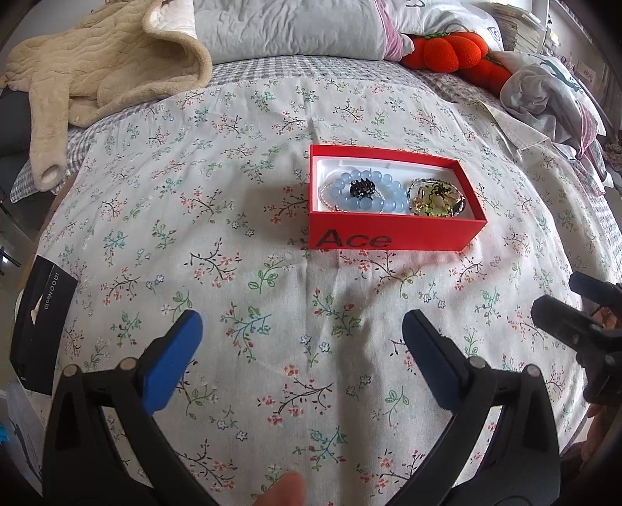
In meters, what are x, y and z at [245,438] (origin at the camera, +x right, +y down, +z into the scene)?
(-0.043, 0.153, 0.141)

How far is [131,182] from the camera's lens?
29.6cm

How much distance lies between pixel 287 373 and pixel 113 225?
29.2 centimetres

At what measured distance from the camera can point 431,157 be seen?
22.9cm

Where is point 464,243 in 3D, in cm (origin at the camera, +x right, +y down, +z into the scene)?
(17.8, -0.2, 21.6)

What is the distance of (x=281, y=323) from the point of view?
20.1 centimetres

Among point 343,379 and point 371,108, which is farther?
point 371,108

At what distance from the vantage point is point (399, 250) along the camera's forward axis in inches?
9.09

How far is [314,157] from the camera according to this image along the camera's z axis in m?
0.24

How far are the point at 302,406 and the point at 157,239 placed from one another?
23.3 cm

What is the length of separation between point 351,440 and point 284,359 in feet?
0.30

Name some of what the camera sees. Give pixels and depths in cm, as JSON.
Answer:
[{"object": "floral bed cover", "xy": [241, 241], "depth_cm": 24.3}]

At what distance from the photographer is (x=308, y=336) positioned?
0.640 feet

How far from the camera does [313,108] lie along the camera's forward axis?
38.1cm

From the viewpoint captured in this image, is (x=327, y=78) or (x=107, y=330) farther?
(x=327, y=78)

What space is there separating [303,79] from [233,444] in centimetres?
54.7

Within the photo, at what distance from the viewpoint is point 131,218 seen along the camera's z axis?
0.26 m

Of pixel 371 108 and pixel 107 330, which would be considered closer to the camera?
pixel 107 330
